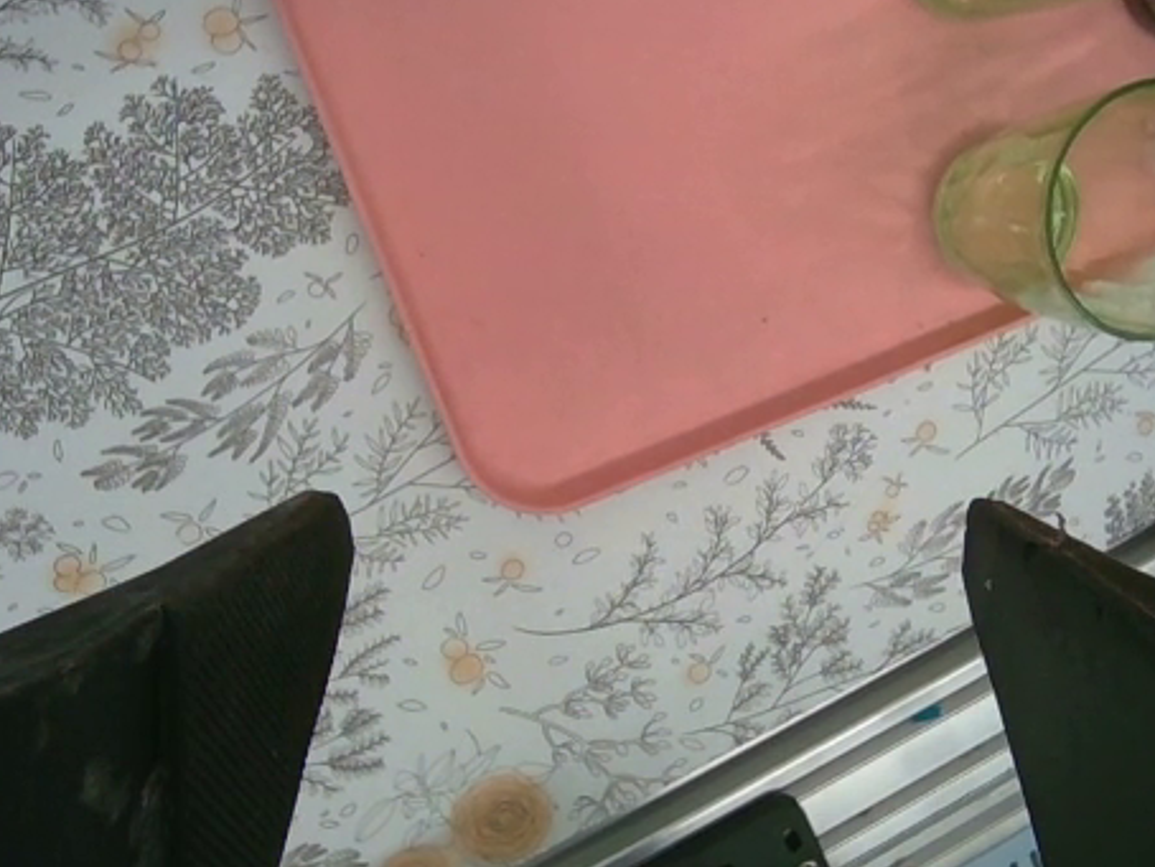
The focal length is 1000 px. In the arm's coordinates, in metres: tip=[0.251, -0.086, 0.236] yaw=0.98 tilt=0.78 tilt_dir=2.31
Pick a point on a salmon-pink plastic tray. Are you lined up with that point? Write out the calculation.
Salmon-pink plastic tray: at (644, 108)
Going straight down, the gripper lands at: (522, 374)
Error right in the image: about 0.046 m
Error up in the image: about 0.097 m
Image right, in the arm's axes = (cos(yaw), sin(yaw)) = (cos(0.98), sin(0.98)) = (0.557, 0.830)
Image up, in the arm's axes = (-sin(yaw), cos(yaw)) = (-0.830, 0.557)
Move = error right * image right + error up * image up = 0.046 * (0.557, 0.830) + 0.097 * (-0.830, 0.557) = (-0.055, 0.092) m
Target = tip + move = (0.251, -0.086) + (-0.055, 0.092) = (0.196, 0.006) m
Length of the move = sqrt((-0.055)^2 + 0.092^2) = 0.107 m
Lined up (within 0.02 m)? 0.107 >= 0.02, so no
